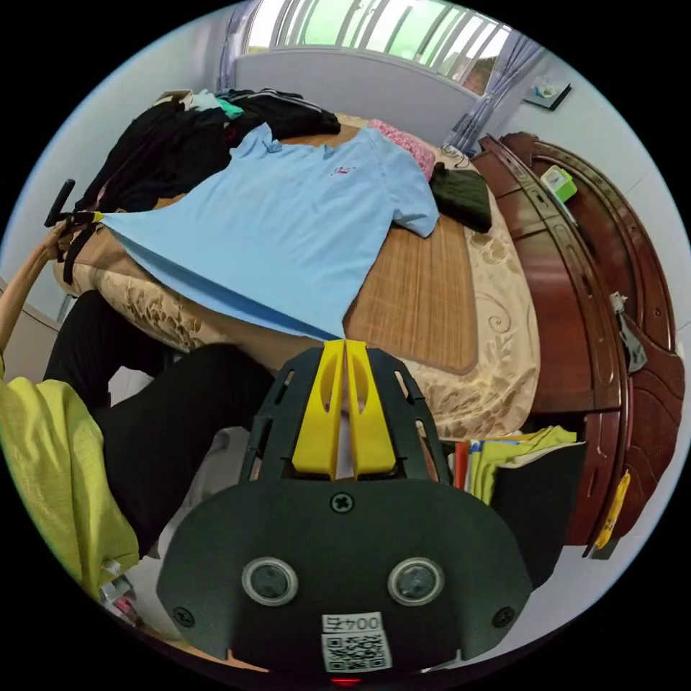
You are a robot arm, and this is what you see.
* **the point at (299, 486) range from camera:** 48 mm.
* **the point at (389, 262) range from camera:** 449 mm.
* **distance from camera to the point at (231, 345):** 335 mm.
